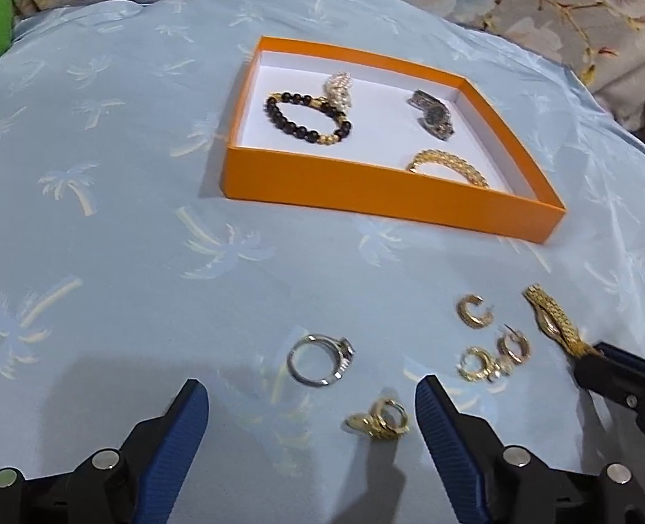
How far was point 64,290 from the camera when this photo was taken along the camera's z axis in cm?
13.3

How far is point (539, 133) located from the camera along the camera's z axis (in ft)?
1.169

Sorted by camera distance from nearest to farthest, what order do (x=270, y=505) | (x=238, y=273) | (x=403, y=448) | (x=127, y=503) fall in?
(x=127, y=503), (x=270, y=505), (x=403, y=448), (x=238, y=273)

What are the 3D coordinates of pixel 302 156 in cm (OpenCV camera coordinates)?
(-0.9, -5.0, 17.3)

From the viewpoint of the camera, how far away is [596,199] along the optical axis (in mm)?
292

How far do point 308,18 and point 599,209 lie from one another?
37.0 centimetres

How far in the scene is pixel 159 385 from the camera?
0.119 m

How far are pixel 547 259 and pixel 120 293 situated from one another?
0.243 m

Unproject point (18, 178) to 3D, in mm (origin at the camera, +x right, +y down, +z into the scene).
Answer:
(-181, -53, 169)

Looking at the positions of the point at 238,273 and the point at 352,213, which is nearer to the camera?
the point at 238,273

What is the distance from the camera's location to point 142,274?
5.83 inches

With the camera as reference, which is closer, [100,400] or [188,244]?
[100,400]

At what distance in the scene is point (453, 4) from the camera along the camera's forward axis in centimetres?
44.3

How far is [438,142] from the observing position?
285 millimetres

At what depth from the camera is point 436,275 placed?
0.601ft

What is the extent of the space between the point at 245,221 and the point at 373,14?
14.75 inches

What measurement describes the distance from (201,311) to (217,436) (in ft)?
0.167
